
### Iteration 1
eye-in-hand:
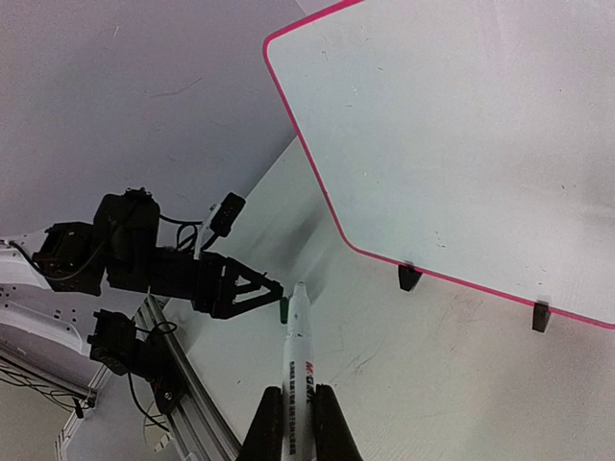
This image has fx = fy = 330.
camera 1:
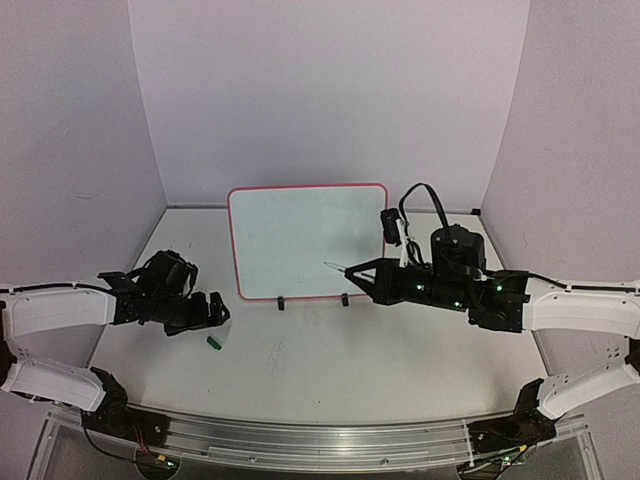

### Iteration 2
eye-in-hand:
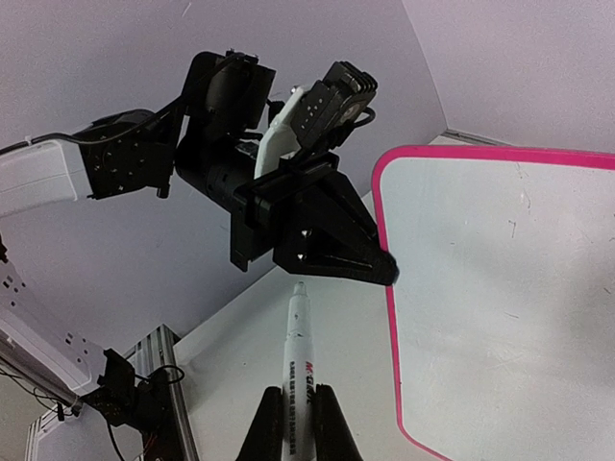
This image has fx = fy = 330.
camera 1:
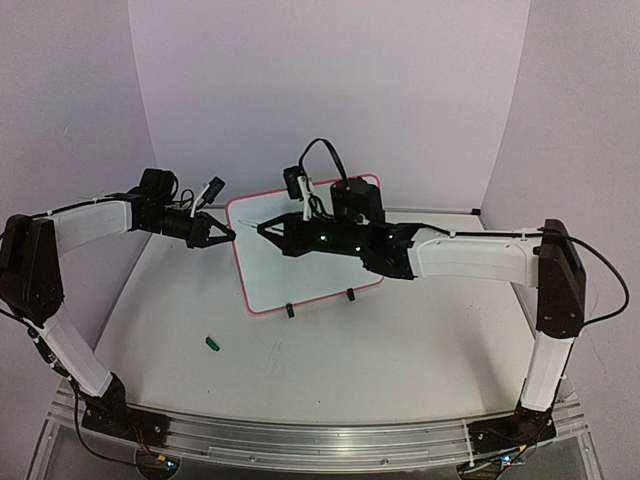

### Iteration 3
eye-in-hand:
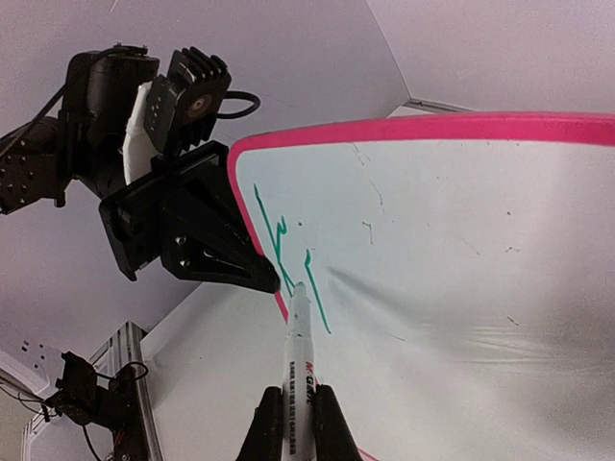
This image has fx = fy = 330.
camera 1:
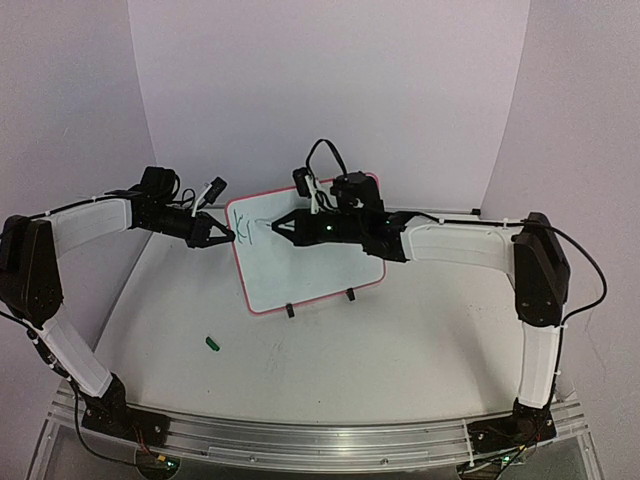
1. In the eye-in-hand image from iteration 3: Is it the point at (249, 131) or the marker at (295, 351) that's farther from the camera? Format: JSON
{"estimate": "point at (249, 131)"}
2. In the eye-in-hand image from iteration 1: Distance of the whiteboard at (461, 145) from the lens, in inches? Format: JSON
{"estimate_in": 8.7}
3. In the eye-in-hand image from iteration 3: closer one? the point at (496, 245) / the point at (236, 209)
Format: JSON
{"estimate": "point at (496, 245)"}
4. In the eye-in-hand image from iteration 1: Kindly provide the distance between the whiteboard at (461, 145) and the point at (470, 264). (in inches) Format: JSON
{"estimate_in": 4.9}
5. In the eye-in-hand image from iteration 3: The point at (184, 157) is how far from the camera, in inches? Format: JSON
{"estimate_in": 7.9}
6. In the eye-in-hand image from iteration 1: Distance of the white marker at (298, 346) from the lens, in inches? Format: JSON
{"estimate_in": 4.2}
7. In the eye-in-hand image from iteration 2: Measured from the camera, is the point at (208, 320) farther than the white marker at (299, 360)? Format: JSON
{"estimate": true}
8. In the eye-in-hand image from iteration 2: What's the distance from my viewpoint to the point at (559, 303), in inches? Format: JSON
{"estimate_in": 4.9}
